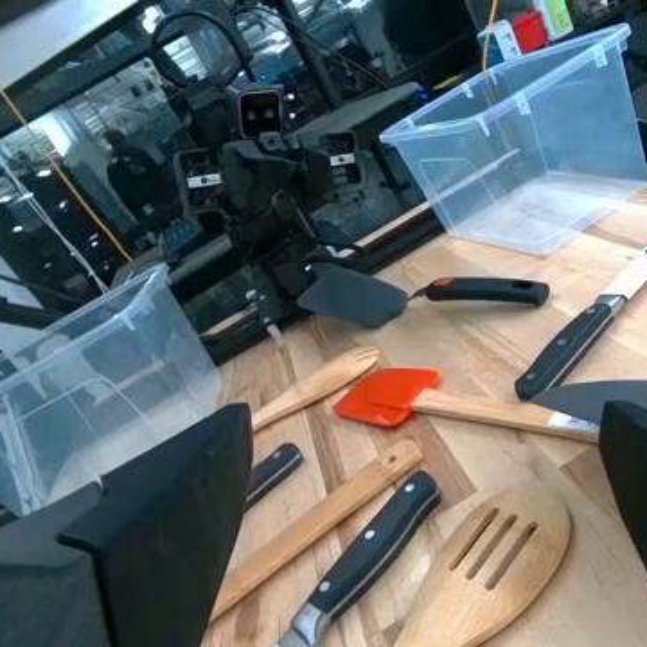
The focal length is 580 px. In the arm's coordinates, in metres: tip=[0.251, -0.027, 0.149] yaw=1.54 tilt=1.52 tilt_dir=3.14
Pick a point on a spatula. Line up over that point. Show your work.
Spatula: at (496, 565)
Where the gripper would land: below the picture
Offset right in the picture ~ -0.036 m
Offset up in the picture ~ 0.116 m
Picture right, in the arm's axes = (cos(yaw), sin(yaw)) = (cos(1.54), sin(1.54)) = (0.031, 1.000)
Picture up, in the arm's axes = (-sin(yaw), cos(yaw)) = (-1.000, 0.031)
Move = offset right * picture right + offset up * picture up = -0.036 * (0.031, 1.000) + 0.116 * (-1.000, 0.031) = (-0.117, -0.032) m
Goal = tip + move = (0.251, -0.027) + (-0.117, -0.032) = (0.134, -0.059) m
Distance to move = sqrt((-0.117)**2 + (-0.032)**2) = 0.121 m
Lined up to begin with (within 0.02 m)? 0.121 >= 0.02, so no
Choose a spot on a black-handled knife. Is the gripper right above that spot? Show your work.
Black-handled knife: at (572, 342)
Where the gripper would land: below the picture
Offset right in the picture ~ 0.052 m
Offset up in the picture ~ 0.264 m
Picture right, in the arm's axes = (cos(yaw), sin(yaw)) = (cos(1.54), sin(1.54)) = (0.031, 1.000)
Picture up, in the arm's axes = (-sin(yaw), cos(yaw)) = (-1.000, 0.031)
Move = offset right * picture right + offset up * picture up = 0.052 * (0.031, 1.000) + 0.264 * (-1.000, 0.031) = (-0.262, 0.060) m
Goal = tip + move = (0.251, -0.027) + (-0.262, 0.060) = (-0.011, 0.033) m
Distance to move = sqrt((-0.262)**2 + 0.060**2) = 0.269 m
Lined up (within 0.02 m)? 0.269 >= 0.02, so no
